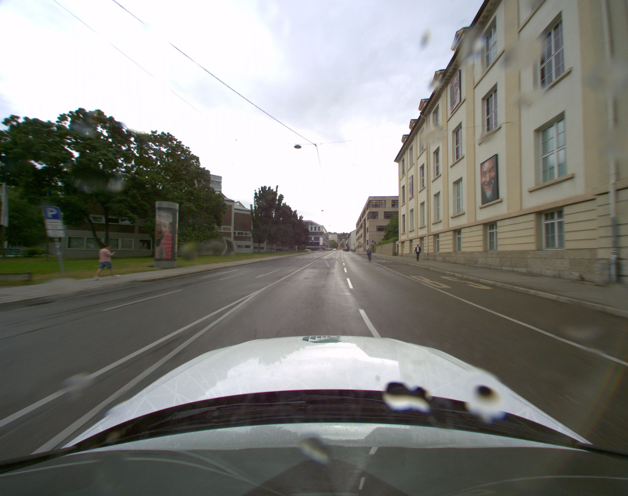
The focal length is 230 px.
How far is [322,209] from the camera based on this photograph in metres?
41.9

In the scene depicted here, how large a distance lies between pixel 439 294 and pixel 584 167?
883 cm

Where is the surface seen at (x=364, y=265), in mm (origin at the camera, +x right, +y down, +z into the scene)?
(3917, 1565, 20097)

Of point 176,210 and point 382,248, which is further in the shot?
point 382,248

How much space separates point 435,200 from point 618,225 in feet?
61.0

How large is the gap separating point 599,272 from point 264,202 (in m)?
45.6

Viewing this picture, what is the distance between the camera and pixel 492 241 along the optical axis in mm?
16315

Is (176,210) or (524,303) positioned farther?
(176,210)

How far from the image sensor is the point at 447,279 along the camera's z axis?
39.2 ft

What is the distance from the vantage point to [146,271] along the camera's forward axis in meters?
14.6

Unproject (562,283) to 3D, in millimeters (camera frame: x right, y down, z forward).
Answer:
(9569, 1416, 9194)

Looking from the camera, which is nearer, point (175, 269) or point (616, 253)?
point (616, 253)

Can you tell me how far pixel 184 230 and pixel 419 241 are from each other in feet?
96.5

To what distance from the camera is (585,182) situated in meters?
9.77

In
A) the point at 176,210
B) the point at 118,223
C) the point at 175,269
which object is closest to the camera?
the point at 175,269

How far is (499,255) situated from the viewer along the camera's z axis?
15.0m

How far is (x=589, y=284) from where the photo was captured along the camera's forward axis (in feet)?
28.6

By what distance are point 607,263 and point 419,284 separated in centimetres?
627

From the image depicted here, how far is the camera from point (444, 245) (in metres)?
23.1

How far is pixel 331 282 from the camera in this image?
10188 mm

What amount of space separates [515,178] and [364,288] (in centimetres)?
1236

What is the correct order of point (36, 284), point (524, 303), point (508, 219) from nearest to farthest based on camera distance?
1. point (524, 303)
2. point (36, 284)
3. point (508, 219)

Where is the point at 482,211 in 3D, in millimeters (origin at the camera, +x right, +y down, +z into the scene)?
(11945, -2538, 17125)
